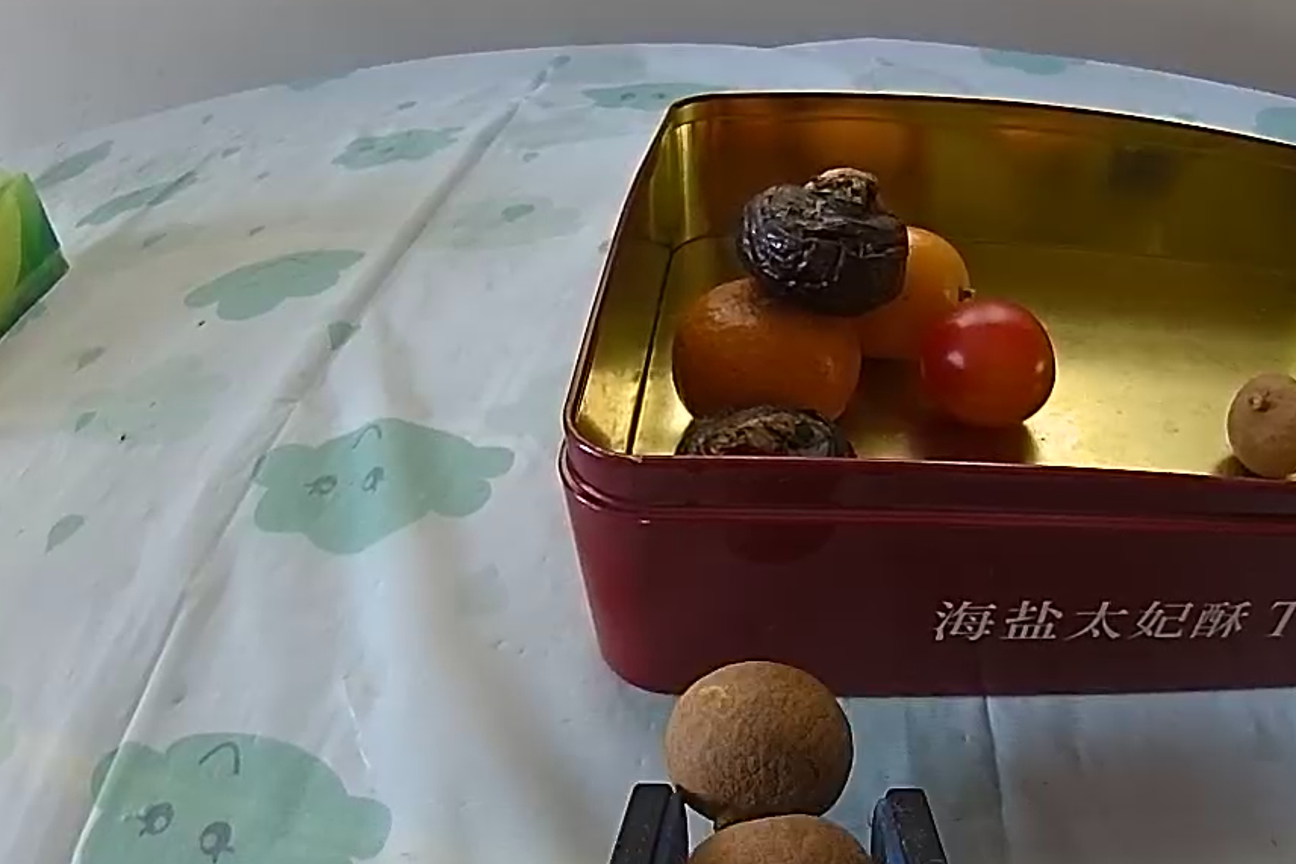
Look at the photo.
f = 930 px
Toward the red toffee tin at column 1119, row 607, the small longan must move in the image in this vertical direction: down.
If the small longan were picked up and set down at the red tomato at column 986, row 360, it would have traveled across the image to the left.
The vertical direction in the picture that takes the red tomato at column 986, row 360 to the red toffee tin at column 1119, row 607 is down.
